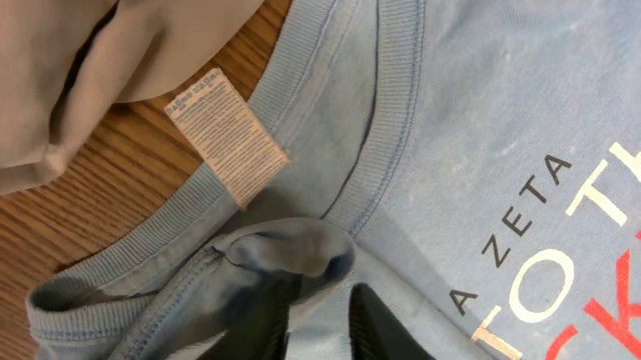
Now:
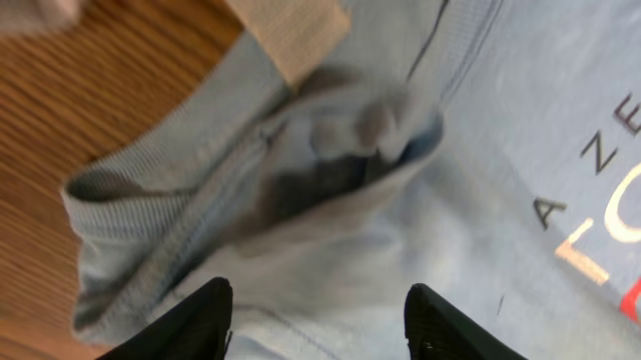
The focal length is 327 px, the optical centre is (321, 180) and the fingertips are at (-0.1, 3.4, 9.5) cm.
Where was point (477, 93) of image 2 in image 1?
[393, 207]
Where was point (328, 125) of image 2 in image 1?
[266, 247]
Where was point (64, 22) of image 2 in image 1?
[52, 177]
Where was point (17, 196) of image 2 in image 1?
out of view
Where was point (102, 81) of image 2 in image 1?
[76, 200]
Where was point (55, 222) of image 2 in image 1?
[14, 325]
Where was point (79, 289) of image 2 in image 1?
out of view
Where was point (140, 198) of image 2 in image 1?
[102, 304]
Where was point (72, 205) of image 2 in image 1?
[35, 314]
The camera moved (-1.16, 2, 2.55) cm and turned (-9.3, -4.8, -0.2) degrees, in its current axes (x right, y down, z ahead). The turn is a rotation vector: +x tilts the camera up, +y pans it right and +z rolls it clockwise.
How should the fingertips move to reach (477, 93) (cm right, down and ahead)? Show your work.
In image 1: (393, 207)
Lens distortion: small
Corrected for the turn = (393, 207) rotated by (9.3, 4.8, 0.2) degrees = (422, 154)
Parallax in y = 154 − 93 = 61 px
Pixels from centre = 154 − 180 = -26 px
Depth = (focal length × move down − pixels from centre × move ahead) ÷ parallax = (327 × 2 − (-26) × 2.55) ÷ 61 = (654 − (-66.3)) ÷ 61 = 720.3 ÷ 61 = 11.8 cm
Right of the camera = (x − centre x) × depth ÷ focal length = (477 − 321) × 11.8 ÷ 327 = 5.6 cm
Down from the camera = (y − centre y) × depth ÷ focal length = (93 − 180) × 11.8 ÷ 327 = -3.1 cm
Offset = (right, down, depth) − fingertips = (5.6, -3.1, 11.8) − (-0.1, 3.4, 9.5) = (5.7, -6.5, 2.3) cm
Between the fingers? no
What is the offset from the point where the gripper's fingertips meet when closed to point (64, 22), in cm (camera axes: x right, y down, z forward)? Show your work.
In image 1: (52, 177)
Lens distortion: small
Corrected for the turn = (52, 177) rotated by (9.3, 4.8, 0.2) degrees = (92, 124)
Parallax in y = 124 − 22 = 102 px
Pixels from centre = 124 − 180 = -56 px
Depth = (focal length × move down − pixels from centre × move ahead) ÷ parallax = (327 × 2 − (-56) × 2.55) ÷ 102 = (654 − (-142.8)) ÷ 102 = 796.8 ÷ 102 = 7.8 cm
Right of the camera = (x − centre x) × depth ÷ focal length = (64 − 321) × 7.8 ÷ 327 = -6.1 cm
Down from the camera = (y − centre y) × depth ÷ focal length = (22 − 180) × 7.8 ÷ 327 = -3.8 cm
Offset = (right, down, depth) − fingertips = (-6.1, -3.8, 7.8) − (-0.1, 3.4, 9.5) = (-6.0, -7.2, -1.7) cm
Between the fingers? no
